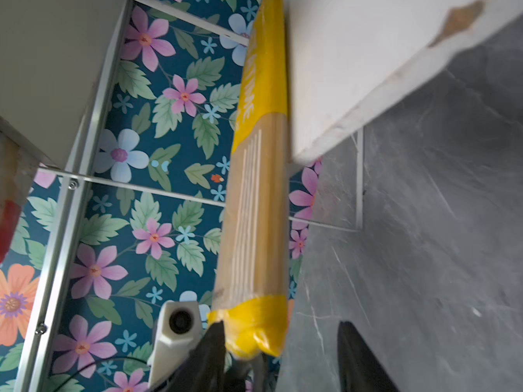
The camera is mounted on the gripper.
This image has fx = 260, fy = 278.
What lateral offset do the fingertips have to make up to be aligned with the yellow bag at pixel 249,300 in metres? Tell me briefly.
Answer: 0.012 m left.
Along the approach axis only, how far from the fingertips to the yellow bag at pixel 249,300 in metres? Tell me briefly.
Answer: Close to 0.023 m.
